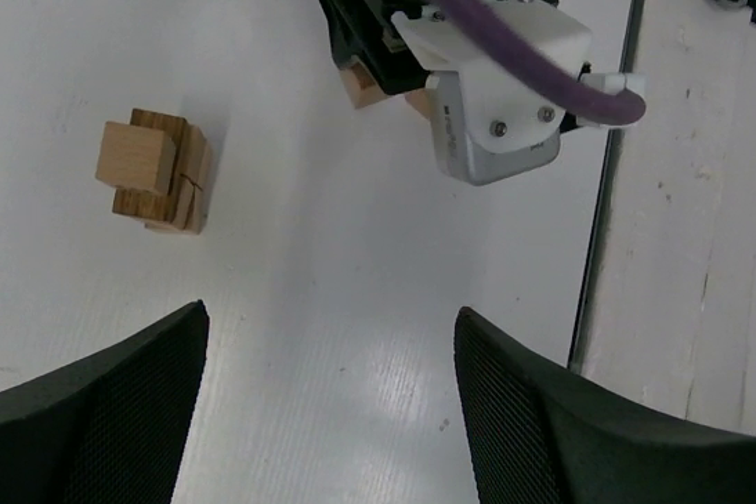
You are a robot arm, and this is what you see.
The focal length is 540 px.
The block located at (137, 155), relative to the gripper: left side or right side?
Left.
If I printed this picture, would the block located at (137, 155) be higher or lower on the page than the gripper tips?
Higher.
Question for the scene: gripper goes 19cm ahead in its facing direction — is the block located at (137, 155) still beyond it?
No.
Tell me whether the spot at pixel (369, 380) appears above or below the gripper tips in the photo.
Below.
